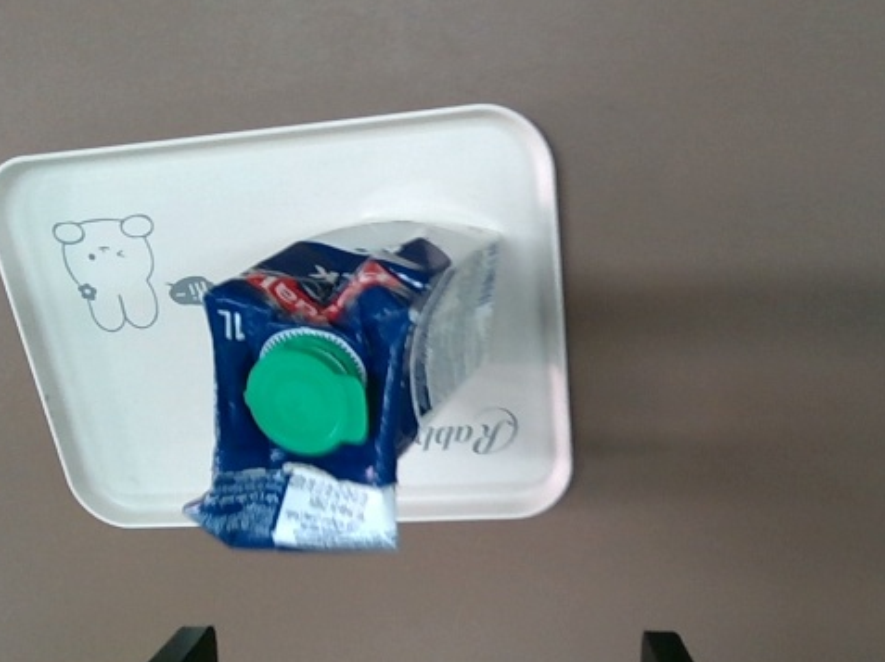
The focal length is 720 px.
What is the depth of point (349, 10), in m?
0.345
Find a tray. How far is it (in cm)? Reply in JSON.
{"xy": [190, 208], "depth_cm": 38.6}
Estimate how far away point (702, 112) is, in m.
0.340
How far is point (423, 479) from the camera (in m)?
0.420
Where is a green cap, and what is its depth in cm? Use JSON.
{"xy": [305, 386], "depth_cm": 19.6}
